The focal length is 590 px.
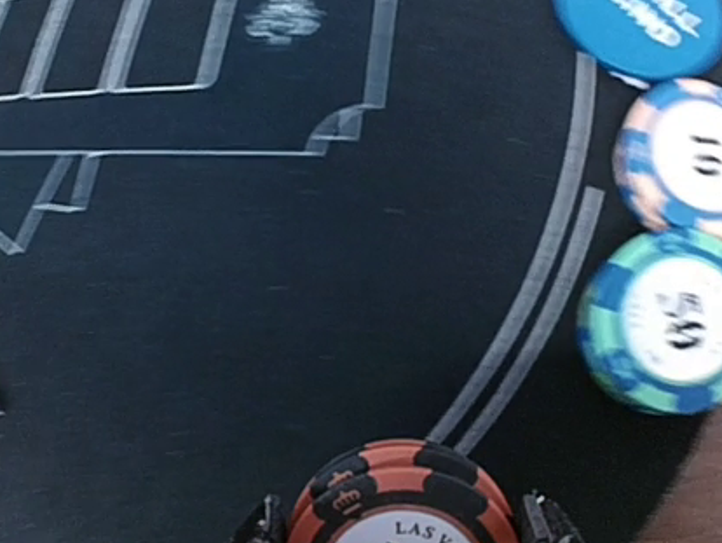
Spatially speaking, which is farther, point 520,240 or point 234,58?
point 234,58

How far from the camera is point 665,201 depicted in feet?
0.392

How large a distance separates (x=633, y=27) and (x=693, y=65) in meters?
0.019

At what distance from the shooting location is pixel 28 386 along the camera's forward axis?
0.151m

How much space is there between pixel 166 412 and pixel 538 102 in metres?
0.122

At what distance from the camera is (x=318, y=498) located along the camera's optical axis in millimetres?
85

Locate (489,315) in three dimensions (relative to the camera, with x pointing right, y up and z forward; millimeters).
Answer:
(29, -10, 133)

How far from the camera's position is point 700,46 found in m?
0.131

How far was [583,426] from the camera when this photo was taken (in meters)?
0.124

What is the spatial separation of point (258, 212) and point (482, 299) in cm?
5.9

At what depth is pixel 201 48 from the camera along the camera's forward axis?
6.36 inches

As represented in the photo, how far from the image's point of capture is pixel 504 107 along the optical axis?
0.463ft

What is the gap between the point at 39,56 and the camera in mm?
175

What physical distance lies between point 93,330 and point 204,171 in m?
0.053

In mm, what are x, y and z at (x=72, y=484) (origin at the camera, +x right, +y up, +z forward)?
(-79, -59, 143)

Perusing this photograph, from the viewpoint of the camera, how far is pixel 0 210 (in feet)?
0.540

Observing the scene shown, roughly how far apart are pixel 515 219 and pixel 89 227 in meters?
0.115

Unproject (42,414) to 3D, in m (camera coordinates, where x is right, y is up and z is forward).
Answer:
(-0.090, -0.042, 0.149)

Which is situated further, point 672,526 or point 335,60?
point 335,60

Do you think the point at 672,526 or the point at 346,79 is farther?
the point at 346,79

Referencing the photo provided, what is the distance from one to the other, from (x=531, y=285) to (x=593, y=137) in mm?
41
